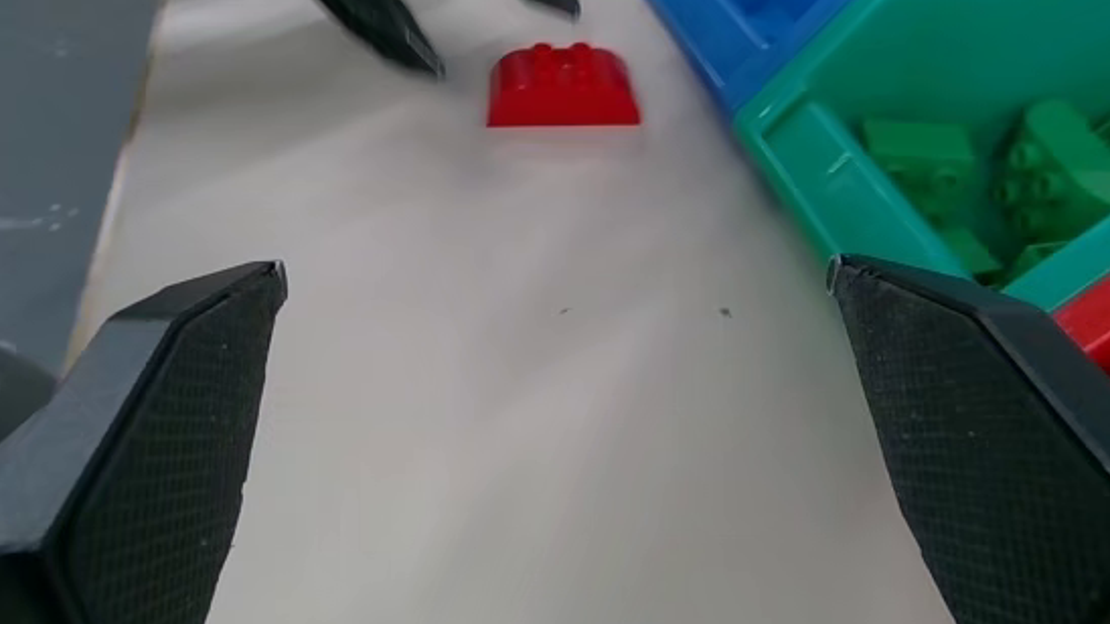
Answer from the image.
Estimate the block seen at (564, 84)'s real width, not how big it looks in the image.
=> About 3.2cm
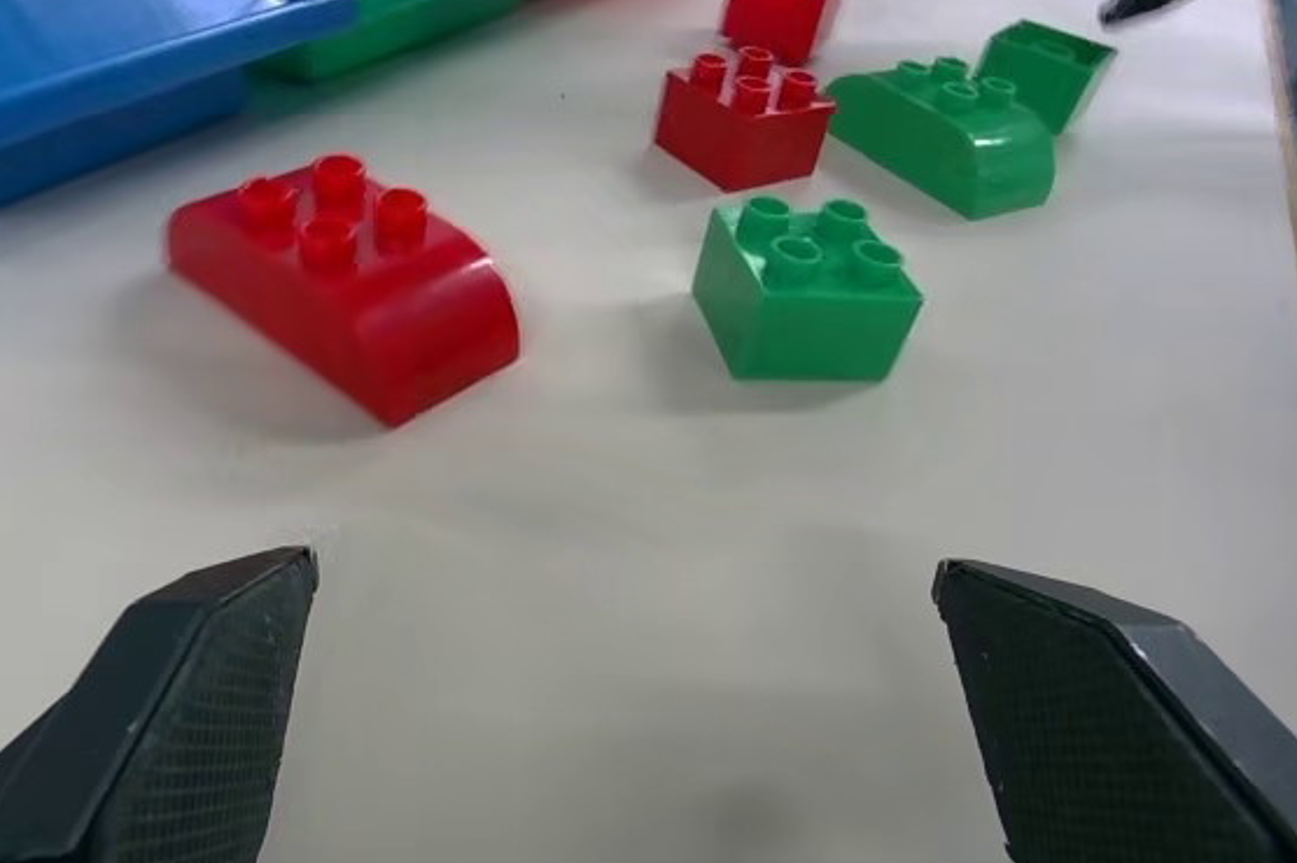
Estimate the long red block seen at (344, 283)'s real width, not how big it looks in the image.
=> About 3.5cm
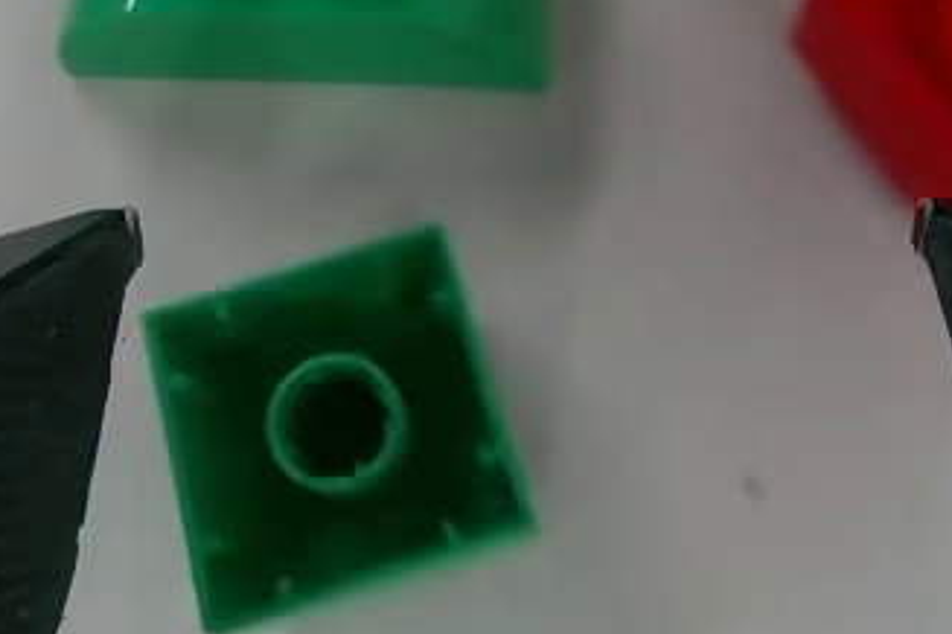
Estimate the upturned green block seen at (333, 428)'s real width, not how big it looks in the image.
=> About 3.3cm
